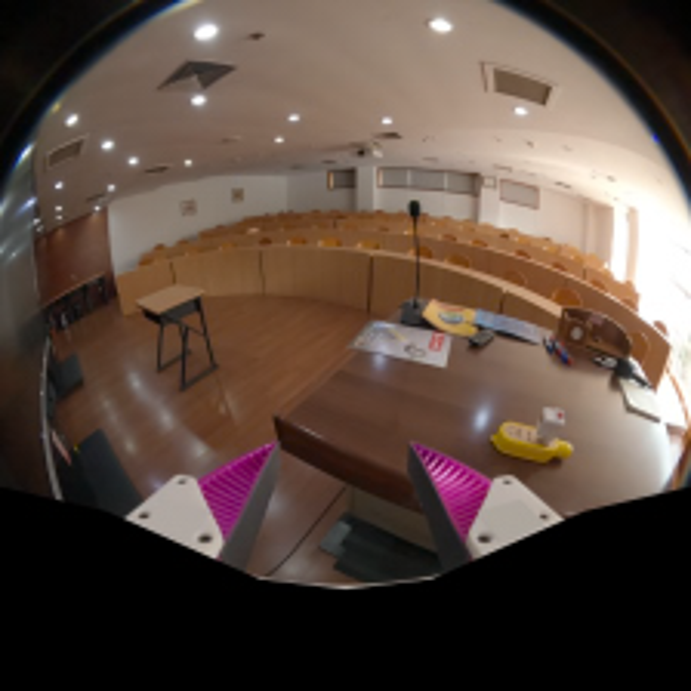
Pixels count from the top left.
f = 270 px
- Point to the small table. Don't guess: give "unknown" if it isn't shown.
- x=177, y=319
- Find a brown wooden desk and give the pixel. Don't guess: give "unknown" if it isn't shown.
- x=387, y=411
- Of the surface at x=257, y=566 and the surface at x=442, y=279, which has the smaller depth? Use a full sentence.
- Between the surface at x=257, y=566 and the surface at x=442, y=279, the one that comes first in depth is the surface at x=257, y=566.
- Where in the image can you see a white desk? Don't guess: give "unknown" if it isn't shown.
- unknown
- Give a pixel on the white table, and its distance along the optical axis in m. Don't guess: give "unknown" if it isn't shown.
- unknown
